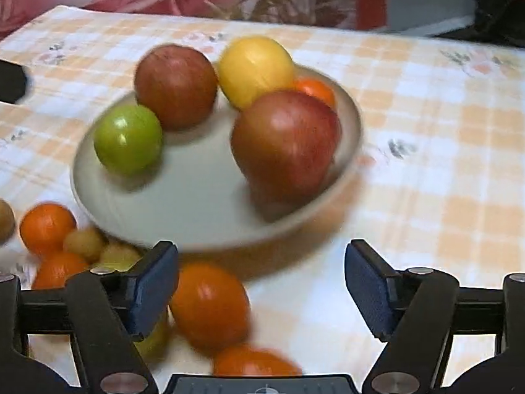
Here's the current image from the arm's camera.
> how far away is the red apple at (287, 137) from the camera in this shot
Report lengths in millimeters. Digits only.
238
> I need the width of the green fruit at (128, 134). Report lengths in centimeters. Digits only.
4.7
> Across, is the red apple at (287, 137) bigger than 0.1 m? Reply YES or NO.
NO.
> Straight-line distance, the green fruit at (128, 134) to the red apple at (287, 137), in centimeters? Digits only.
11.3
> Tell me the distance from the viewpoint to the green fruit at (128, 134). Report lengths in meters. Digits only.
0.292
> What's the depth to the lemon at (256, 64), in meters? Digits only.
0.320
